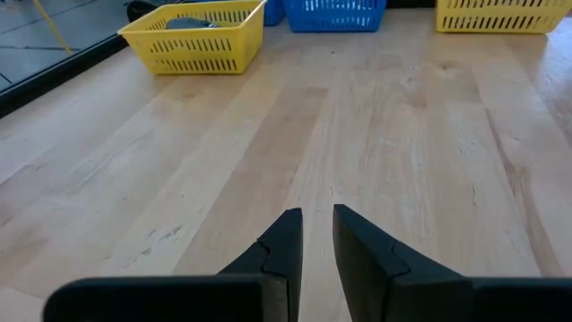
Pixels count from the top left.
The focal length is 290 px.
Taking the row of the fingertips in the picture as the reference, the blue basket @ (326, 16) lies above it.
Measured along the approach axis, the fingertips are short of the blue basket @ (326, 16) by 35 cm.
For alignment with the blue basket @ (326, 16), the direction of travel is right.
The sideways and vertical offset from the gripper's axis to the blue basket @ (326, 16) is 4 cm to the right and 11 cm up.
